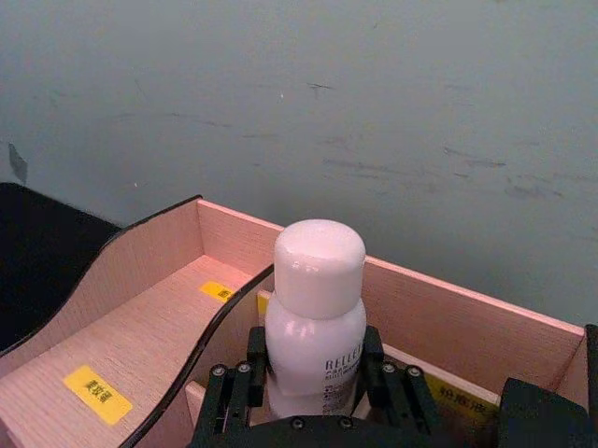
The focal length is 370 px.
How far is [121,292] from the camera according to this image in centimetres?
26.8

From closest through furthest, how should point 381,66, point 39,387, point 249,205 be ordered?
point 39,387 < point 381,66 < point 249,205

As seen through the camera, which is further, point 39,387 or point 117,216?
point 117,216

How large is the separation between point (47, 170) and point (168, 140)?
1.086ft

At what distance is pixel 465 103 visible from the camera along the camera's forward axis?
24.1 cm

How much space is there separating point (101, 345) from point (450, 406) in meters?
0.21

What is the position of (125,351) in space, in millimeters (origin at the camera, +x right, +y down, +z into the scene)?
(-109, 81, 232)

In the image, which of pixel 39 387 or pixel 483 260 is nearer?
pixel 39 387

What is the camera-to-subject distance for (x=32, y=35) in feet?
1.53

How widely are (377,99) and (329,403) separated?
21.2 centimetres

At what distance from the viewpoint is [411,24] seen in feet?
0.78

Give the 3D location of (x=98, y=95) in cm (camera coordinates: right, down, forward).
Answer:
(-24.2, -15.8, 44.6)

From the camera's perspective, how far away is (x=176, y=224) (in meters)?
0.29

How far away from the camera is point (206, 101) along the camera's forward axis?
0.36 metres

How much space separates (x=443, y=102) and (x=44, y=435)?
11.96 inches

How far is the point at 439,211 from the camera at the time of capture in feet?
0.93

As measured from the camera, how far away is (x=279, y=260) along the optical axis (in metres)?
0.13

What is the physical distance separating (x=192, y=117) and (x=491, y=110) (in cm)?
27.7

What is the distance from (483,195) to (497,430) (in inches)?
6.98

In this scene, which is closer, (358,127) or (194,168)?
(358,127)

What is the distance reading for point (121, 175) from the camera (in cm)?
49.5

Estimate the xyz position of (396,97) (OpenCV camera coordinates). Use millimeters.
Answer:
(72, -91, 263)

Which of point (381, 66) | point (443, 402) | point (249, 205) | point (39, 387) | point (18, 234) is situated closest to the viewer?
point (443, 402)
